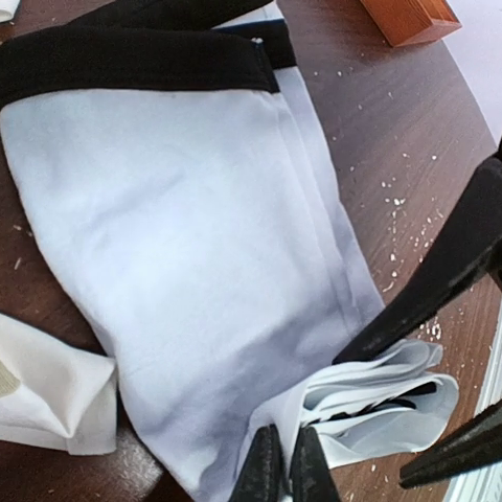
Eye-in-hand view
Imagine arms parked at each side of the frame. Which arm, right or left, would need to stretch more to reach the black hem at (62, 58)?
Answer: right
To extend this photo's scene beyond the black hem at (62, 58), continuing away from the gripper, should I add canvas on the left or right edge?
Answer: left
